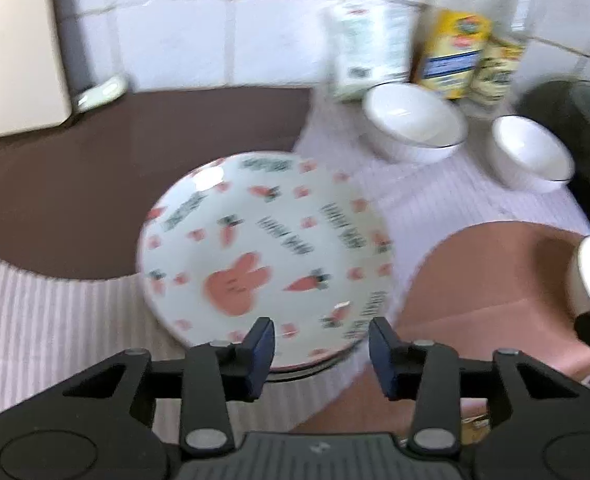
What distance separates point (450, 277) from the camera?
351mm

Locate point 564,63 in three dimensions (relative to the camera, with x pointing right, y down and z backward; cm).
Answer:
(46.8, -31.1, -51.4)

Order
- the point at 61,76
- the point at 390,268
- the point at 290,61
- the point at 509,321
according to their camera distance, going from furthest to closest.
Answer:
the point at 290,61
the point at 61,76
the point at 509,321
the point at 390,268

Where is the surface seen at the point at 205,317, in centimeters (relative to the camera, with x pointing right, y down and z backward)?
(-6.7, 5.8, -28.5)

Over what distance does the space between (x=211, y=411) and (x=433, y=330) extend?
11.45 inches

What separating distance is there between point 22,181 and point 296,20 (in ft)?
1.241

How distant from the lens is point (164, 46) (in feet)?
1.410

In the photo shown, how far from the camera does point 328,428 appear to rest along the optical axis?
26.7cm

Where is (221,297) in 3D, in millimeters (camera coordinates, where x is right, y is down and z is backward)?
(-57, 44, -300)

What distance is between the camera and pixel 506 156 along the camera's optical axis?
1.310ft

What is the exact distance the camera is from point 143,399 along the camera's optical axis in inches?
3.07

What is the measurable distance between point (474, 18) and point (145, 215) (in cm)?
43.1

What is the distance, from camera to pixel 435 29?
404 millimetres

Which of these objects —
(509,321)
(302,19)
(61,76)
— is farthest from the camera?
(302,19)

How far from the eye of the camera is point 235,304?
0.976 ft

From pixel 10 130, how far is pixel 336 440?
1.725ft

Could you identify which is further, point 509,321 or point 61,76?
point 61,76

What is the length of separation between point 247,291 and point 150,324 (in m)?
0.084

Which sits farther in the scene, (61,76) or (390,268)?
(61,76)

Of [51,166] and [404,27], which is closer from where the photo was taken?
[51,166]

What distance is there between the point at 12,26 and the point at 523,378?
513mm

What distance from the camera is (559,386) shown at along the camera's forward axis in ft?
0.223

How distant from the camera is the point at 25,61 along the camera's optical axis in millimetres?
336
